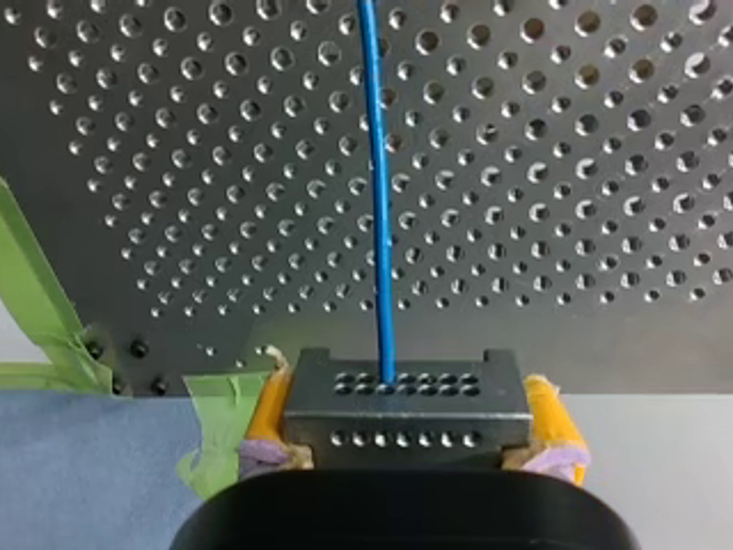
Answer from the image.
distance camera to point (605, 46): 26.0 centimeters
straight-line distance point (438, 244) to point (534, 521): 25.5 centimeters
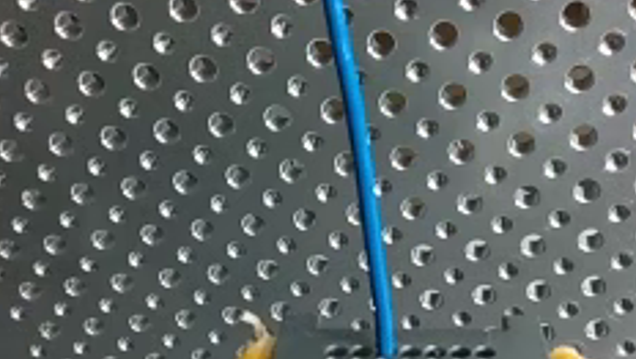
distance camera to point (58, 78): 29.3 centimeters
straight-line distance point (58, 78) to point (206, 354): 12.5 centimeters
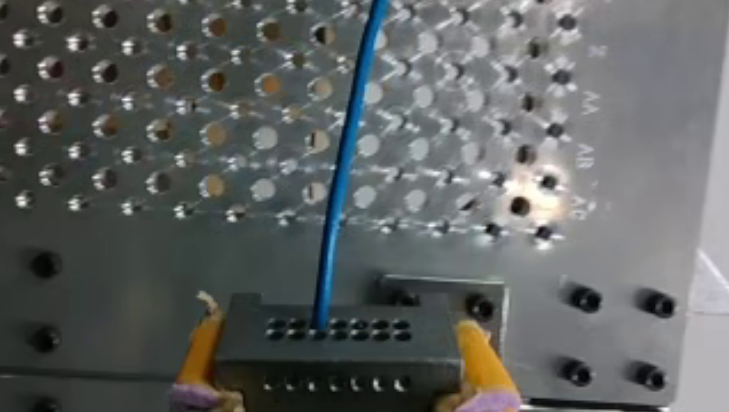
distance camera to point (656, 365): 28.2 centimeters
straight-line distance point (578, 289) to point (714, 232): 7.2 centimeters
